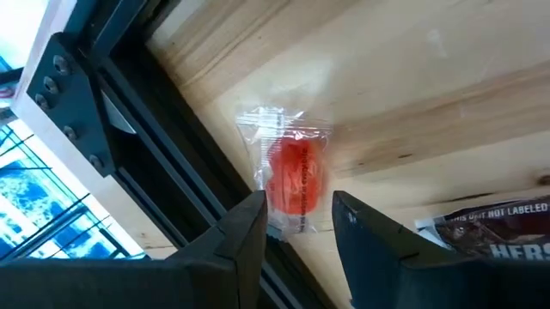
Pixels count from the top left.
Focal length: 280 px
What distance separates the black frame rail at (101, 84) from the camera (mm)?
125 mm or so.
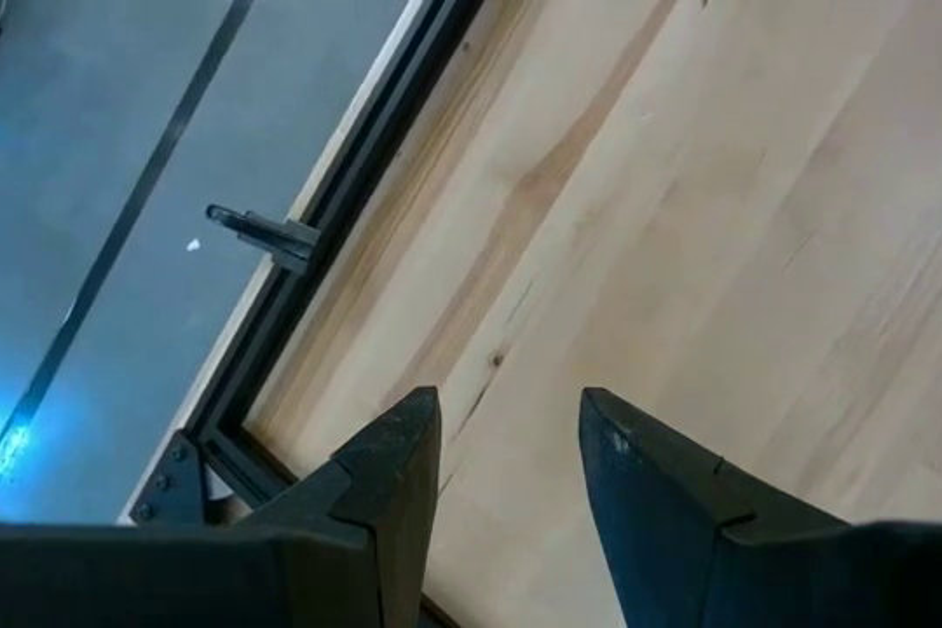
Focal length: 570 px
What distance separates the black frame rail at (238, 459) from the camera (mm)?
303 mm or so.
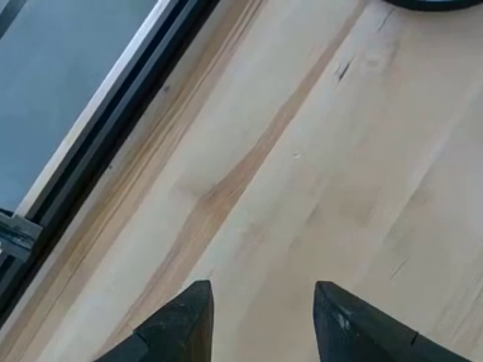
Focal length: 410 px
What distance separates the black frame rail at (142, 80) from the camera (mm)?
283 mm or so.
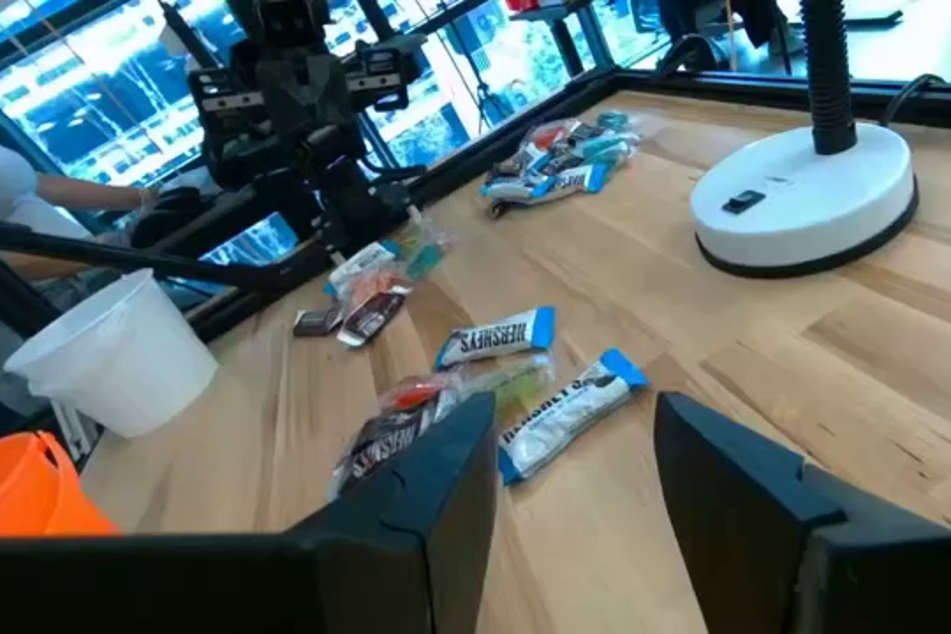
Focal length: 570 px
What distance separates the orange basket at (20, 499) from the camera (mm)?
275 mm or so.
